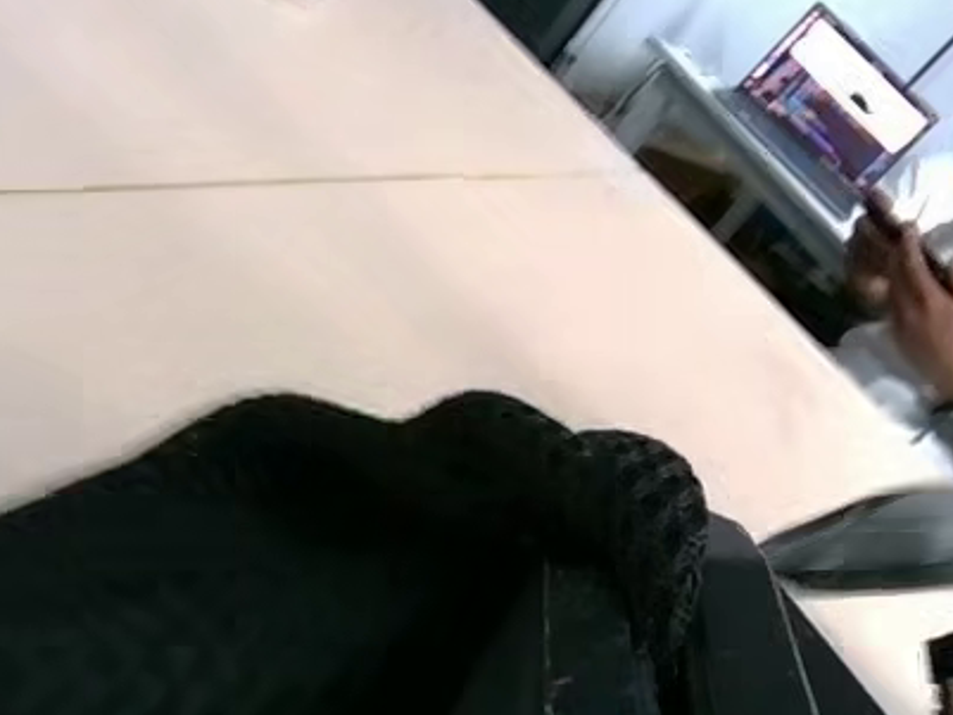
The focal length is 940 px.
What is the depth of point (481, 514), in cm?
8.6
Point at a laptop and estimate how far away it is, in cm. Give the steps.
Pixel: (821, 100)
Opposite edges: (770, 50), (888, 168)
Size in the image = sqrt((888 - 770)^2 + (168 - 50)^2) = 167 px
Physical size ≈ 29.3 cm
Distance from the camera = focal length * physical size / size in the image = 940 * 29.3 / 167 = 164.9 cm
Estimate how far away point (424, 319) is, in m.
0.329
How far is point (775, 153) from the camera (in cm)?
145.3
